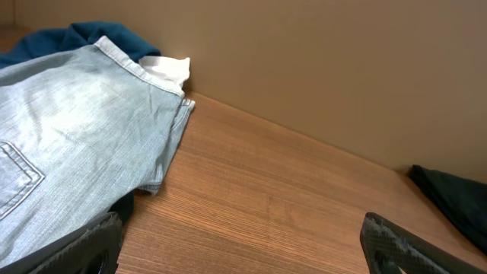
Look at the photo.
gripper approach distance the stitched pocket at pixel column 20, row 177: 4.3 in
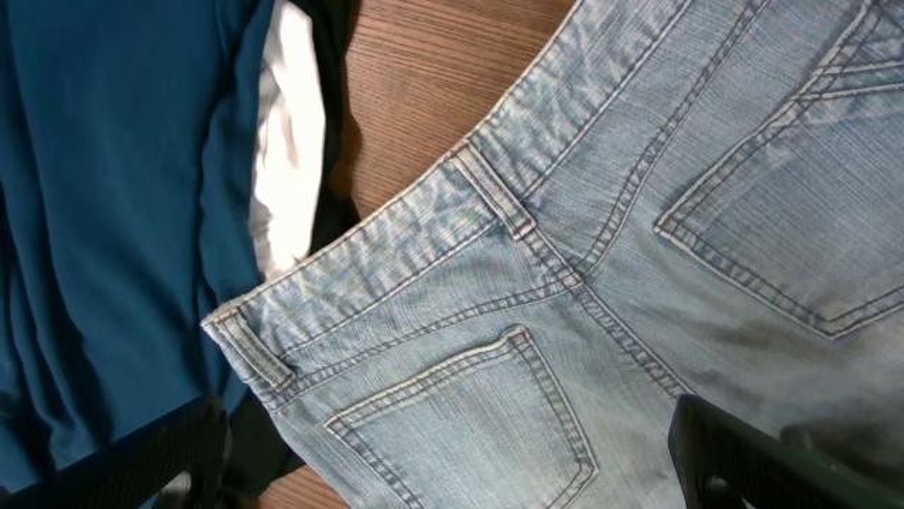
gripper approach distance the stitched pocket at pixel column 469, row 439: 5.2 in
